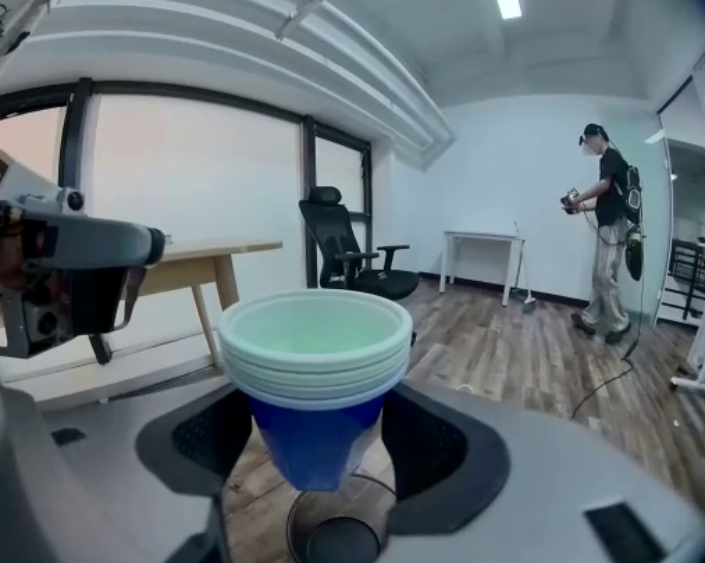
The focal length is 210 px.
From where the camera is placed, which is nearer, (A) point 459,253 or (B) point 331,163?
(B) point 331,163

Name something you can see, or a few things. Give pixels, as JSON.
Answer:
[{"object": "round black trash bin", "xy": [335, 548]}]

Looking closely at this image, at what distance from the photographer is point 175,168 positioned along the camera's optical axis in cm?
93.9

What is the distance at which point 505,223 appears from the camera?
236.6 cm

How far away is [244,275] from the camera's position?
1469mm

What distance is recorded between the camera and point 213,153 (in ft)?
3.61

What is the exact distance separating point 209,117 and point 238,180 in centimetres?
50.9

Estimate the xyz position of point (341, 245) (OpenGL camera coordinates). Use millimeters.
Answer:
(-77, 260, -1490)

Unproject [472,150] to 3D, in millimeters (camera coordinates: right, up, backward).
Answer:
(1646, 1702, -2395)

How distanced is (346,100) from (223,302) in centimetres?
201.9

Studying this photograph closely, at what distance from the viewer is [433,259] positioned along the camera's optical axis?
122.44 inches

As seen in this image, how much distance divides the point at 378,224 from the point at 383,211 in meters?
0.15

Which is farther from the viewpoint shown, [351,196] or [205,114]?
[351,196]

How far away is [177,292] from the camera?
3.583 ft

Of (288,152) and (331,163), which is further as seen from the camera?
(331,163)

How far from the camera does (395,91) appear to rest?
151.5cm

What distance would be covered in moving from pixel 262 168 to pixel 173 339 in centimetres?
143.8

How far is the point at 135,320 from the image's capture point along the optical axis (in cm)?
89.3
